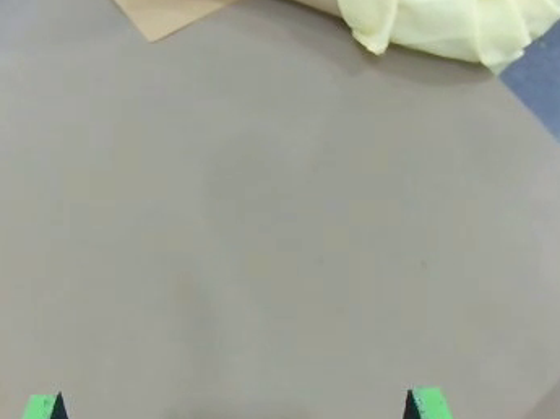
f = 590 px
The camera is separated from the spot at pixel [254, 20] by 57.9 cm.
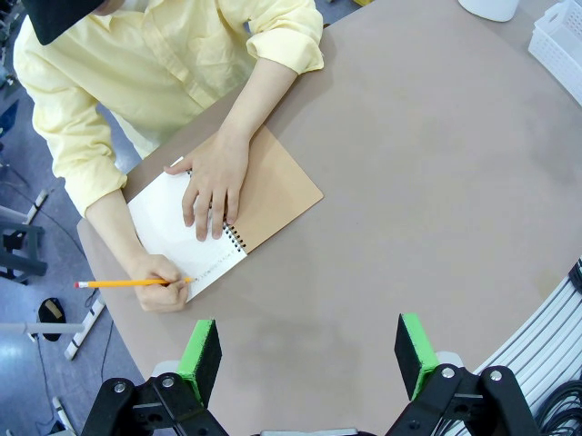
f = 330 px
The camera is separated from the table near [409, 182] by 45.2 cm.
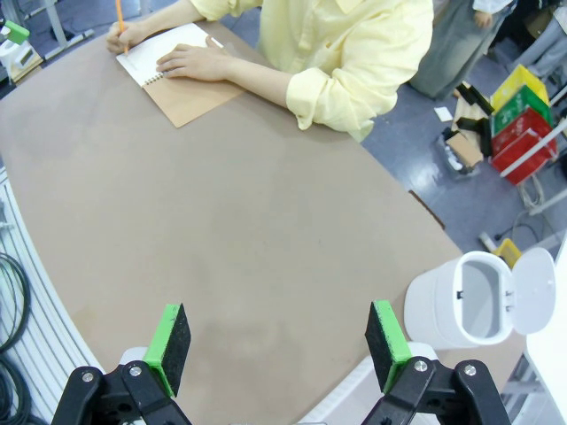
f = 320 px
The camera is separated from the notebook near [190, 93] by 58.6 cm.
